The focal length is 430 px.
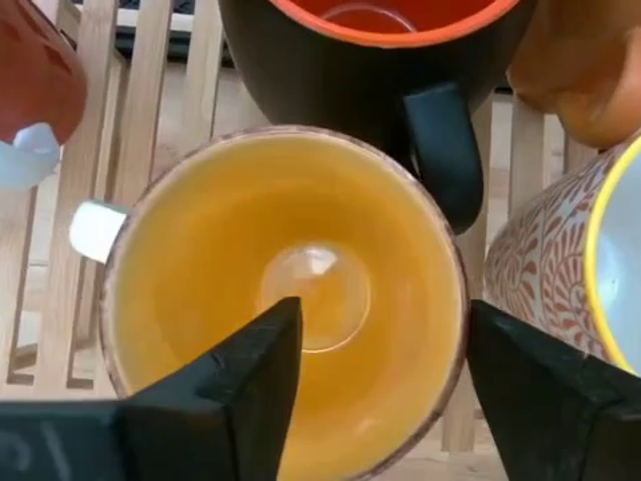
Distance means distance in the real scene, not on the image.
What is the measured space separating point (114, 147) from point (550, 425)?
0.21 m

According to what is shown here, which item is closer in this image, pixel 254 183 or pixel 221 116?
pixel 254 183

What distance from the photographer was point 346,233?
123 millimetres

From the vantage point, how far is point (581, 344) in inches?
4.21

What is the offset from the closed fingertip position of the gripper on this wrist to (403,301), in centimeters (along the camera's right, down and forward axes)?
(0.6, -0.3, 0.6)

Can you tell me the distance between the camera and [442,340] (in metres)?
0.10

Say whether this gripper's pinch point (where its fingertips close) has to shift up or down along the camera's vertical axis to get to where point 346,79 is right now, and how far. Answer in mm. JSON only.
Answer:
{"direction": "up", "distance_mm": 60}

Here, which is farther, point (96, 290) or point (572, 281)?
point (96, 290)

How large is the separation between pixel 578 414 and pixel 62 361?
212 mm

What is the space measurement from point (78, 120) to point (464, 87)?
17.7 cm

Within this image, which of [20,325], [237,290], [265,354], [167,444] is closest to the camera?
[167,444]

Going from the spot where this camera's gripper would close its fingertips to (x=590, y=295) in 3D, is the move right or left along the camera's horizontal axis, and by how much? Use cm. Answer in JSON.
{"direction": "right", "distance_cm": 4.7}

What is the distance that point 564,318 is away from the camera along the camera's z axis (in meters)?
0.11

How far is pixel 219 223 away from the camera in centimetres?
11.6

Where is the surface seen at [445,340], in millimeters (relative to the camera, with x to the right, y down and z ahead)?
(29, 23, 98)

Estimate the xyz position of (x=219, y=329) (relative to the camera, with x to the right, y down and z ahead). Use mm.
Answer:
(-28, 25, 122)

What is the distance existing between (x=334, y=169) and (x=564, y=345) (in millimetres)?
62

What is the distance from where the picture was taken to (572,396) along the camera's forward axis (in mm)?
62

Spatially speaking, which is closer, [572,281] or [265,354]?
[265,354]

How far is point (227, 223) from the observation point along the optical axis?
0.12 metres

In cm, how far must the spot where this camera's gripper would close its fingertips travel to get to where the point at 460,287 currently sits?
2.1

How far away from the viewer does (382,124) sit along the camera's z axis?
12.4 centimetres

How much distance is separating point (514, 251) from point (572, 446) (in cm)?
10.2

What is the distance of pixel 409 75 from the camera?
105mm

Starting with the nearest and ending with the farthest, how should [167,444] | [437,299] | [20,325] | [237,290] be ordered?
[167,444], [437,299], [237,290], [20,325]

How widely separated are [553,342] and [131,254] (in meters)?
0.09

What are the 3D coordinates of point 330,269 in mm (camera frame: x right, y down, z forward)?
(3, 9, 131)
